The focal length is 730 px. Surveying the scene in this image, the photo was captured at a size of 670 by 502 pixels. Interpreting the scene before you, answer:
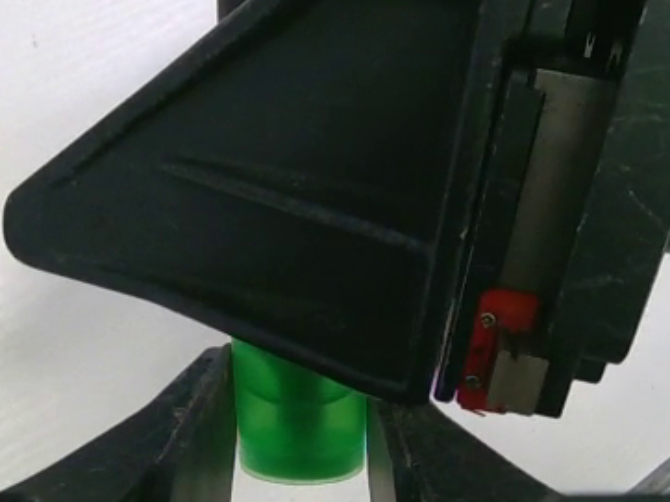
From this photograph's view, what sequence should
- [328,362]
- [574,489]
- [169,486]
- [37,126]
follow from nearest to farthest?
[169,486]
[328,362]
[37,126]
[574,489]

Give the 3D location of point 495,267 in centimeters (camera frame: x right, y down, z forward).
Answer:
(2.1, 0.2, 9.5)

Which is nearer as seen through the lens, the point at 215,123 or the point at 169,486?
the point at 169,486

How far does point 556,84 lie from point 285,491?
22.4cm

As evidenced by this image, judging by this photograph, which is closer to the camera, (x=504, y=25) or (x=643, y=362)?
(x=504, y=25)

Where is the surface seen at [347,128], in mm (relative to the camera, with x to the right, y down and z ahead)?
(2, -17, 103)

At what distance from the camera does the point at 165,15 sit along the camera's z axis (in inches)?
11.06

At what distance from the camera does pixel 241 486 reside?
80mm

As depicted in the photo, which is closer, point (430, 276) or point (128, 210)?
point (430, 276)

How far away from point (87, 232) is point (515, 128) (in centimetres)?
7.4

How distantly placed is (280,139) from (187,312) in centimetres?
3.4

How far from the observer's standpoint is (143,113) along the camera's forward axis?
0.11 meters

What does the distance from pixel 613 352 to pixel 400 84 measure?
0.04 meters

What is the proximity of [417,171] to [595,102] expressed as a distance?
0.03 metres

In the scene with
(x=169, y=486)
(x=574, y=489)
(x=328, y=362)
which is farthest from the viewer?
(x=574, y=489)

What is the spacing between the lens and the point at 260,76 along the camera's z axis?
105 mm

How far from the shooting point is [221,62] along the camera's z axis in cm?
10.6

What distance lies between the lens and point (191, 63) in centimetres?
10.7

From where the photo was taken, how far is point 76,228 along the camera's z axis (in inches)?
4.90

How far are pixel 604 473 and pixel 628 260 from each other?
27.7 cm

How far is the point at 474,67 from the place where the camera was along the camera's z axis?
85mm

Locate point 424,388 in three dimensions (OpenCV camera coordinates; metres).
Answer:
(0.013, 0.019, 0.101)

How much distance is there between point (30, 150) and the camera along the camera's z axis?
0.855 ft
